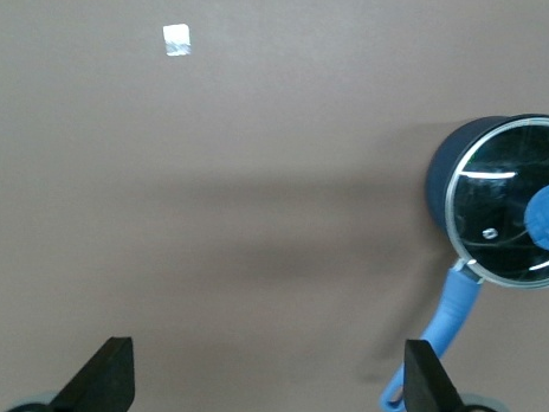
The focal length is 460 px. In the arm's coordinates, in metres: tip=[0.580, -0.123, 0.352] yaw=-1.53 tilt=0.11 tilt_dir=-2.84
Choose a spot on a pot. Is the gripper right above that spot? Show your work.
Pot: at (444, 200)
Where the gripper would land: (280, 167)
Offset right in the image ≈ 0.159 m
Offset up in the image ≈ -0.023 m
Image right, in the arm's axes = (cos(yaw), sin(yaw)) = (cos(-1.53), sin(-1.53)) = (0.041, -0.999)
Image up, in the arm's axes = (-sin(yaw), cos(yaw)) = (0.999, 0.041)
Move = offset right * image right + offset up * image up = 0.159 * (0.041, -0.999) + (-0.023) * (0.999, 0.041) = (-0.016, -0.160) m
Target = tip + move = (0.580, -0.123) + (-0.016, -0.160) = (0.564, -0.283) m
Distance to move = sqrt((-0.016)^2 + (-0.160)^2) = 0.161 m
Lined up (within 0.02 m)? 0.161 >= 0.02, so no
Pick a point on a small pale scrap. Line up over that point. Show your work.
Small pale scrap: at (176, 40)
Where the gripper would land: (280, 167)
Offset right in the image ≈ -0.107 m
Offset up in the image ≈ 0.139 m
Image right, in the arm's axes = (cos(yaw), sin(yaw)) = (cos(-1.53), sin(-1.53)) = (0.041, -0.999)
Image up, in the arm's axes = (-sin(yaw), cos(yaw)) = (0.999, 0.041)
Move = offset right * image right + offset up * image up = -0.107 * (0.041, -0.999) + 0.139 * (0.999, 0.041) = (0.134, 0.113) m
Target = tip + move = (0.580, -0.123) + (0.134, 0.113) = (0.714, -0.010) m
Distance to move = sqrt(0.134^2 + 0.113^2) = 0.175 m
Lined up before moving (within 0.02 m)? 0.175 >= 0.02, so no
